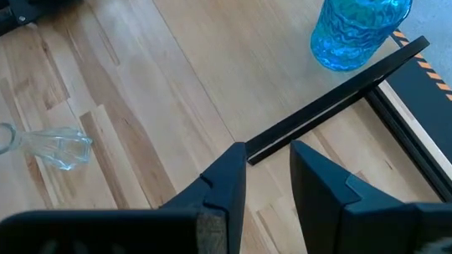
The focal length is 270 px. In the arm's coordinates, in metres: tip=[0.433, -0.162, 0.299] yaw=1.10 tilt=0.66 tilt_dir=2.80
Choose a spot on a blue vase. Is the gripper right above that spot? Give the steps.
Blue vase: at (367, 1)
Where the gripper would land: (270, 179)
Offset right in the picture ≈ 0.073 m
Offset up in the picture ≈ 0.113 m
Picture right, in the arm's axes = (cos(yaw), sin(yaw)) = (cos(1.10), sin(1.10)) = (0.454, 0.891)
Picture up, in the arm's axes = (-sin(yaw), cos(yaw)) = (-0.891, 0.454)
Move = offset right × picture right + offset up × picture up = 0.073 × (0.454, 0.891) + 0.113 × (-0.891, 0.454) = (-0.068, 0.116) m
New position = tip + move = (0.433, -0.162) + (-0.068, 0.116) = (0.365, -0.046) m
Length of the move = √((-0.068)² + 0.116²) = 0.134 m
Lined up (within 0.02 m)? 0.134 ≥ 0.02, so no
